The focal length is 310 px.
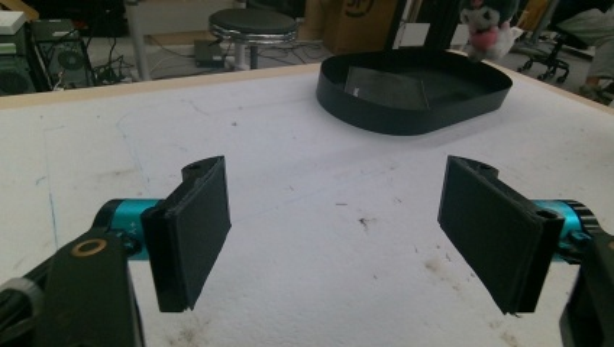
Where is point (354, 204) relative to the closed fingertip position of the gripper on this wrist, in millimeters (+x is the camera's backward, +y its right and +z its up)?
(-115, 24, -17)

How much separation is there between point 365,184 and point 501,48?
1.086ft

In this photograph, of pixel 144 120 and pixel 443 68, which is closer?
pixel 144 120

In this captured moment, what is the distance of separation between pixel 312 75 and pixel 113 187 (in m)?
0.300

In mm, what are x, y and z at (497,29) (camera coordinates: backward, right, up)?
(-406, 250, 187)

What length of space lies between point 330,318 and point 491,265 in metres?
0.096

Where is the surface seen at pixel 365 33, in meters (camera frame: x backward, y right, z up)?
(-2.502, 0.481, 1.111)

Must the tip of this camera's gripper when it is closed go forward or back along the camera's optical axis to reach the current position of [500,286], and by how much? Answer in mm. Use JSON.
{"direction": "back", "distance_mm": 33}

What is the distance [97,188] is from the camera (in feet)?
0.676

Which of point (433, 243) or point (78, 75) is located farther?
point (78, 75)

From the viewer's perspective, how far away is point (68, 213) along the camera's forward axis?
18.7cm

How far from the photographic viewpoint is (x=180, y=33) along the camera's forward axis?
7.035ft

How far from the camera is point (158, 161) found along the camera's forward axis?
0.779ft

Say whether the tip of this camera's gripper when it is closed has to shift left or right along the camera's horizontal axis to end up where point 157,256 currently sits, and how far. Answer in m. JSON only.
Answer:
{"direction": "left", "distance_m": 0.044}

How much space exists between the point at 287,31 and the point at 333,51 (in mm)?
1629

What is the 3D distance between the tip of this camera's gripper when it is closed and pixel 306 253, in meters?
0.085

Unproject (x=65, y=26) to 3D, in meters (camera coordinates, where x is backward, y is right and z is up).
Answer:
(-1.241, -0.957, 0.583)

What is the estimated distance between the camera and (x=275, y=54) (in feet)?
7.978

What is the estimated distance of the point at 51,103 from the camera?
11.23 inches

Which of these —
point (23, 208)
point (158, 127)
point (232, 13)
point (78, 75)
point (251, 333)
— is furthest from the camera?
point (78, 75)

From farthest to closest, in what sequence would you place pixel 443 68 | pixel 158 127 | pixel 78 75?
1. pixel 78 75
2. pixel 443 68
3. pixel 158 127

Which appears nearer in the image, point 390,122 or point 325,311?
point 325,311

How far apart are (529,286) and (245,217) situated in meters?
0.159

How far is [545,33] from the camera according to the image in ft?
11.634

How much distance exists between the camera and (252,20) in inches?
41.65

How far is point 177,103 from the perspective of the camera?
0.314 m

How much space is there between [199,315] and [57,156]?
171 mm
